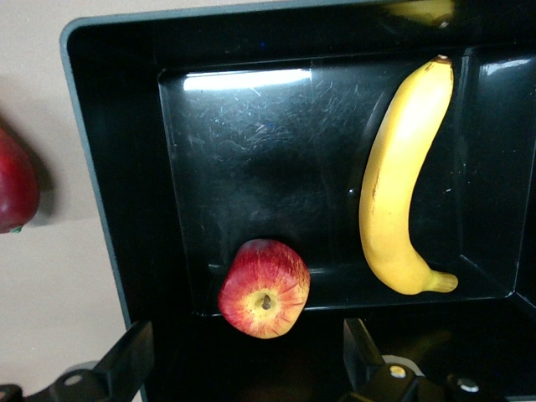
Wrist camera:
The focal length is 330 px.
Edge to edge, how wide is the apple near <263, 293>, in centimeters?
Approximately 6.0 cm.
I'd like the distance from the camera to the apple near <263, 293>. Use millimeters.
Roughly 236 mm.
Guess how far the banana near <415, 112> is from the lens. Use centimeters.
The depth is 22.5 cm.
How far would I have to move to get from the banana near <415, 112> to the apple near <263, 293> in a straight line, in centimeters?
It's about 16.7 cm.
